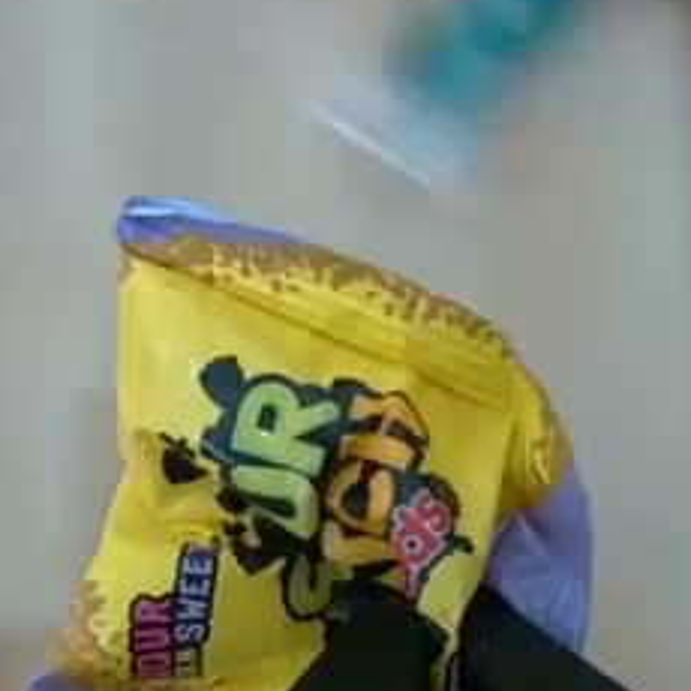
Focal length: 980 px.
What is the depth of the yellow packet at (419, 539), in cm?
10.8
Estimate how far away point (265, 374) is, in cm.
10.5
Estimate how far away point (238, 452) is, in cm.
10.4
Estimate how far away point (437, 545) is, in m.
0.099
